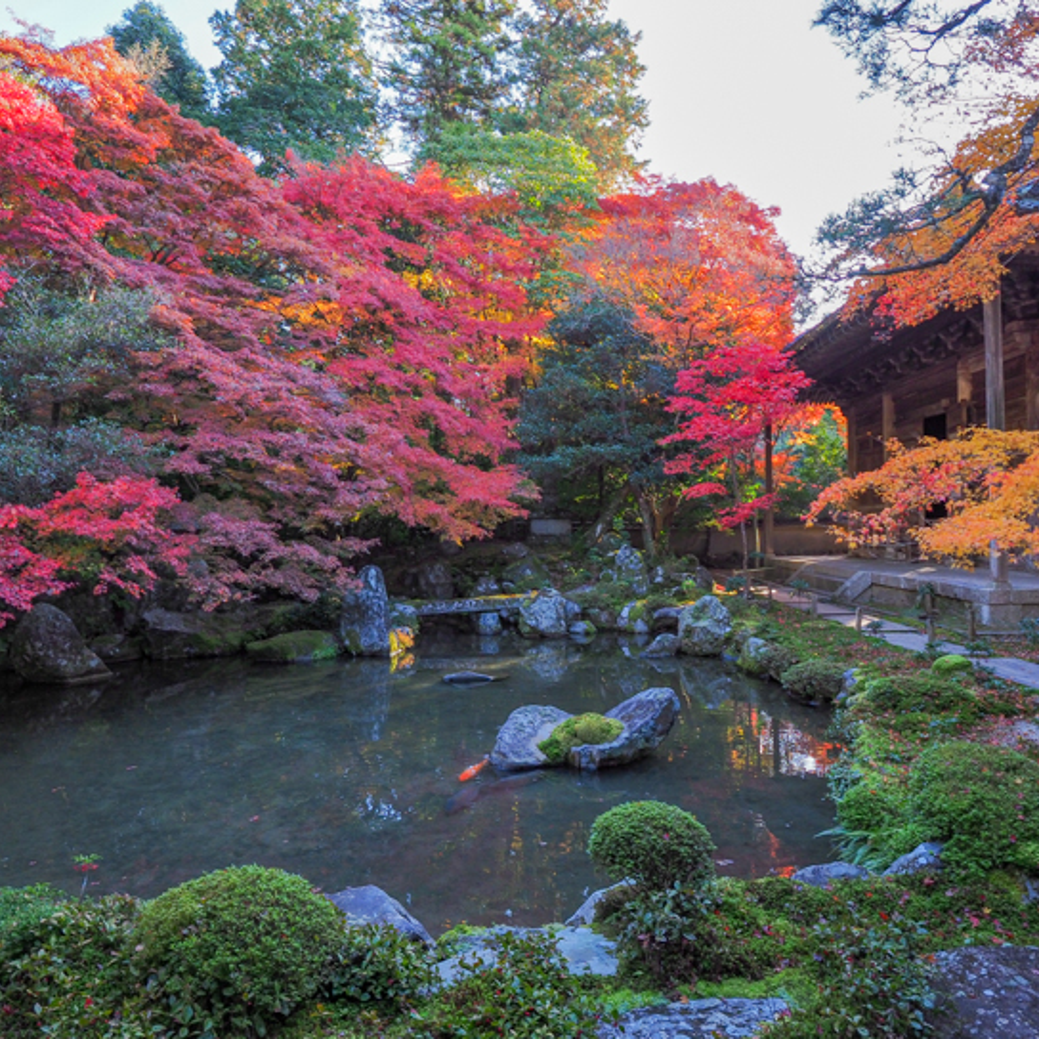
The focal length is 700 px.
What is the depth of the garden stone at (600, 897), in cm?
383.4
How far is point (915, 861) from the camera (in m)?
3.703
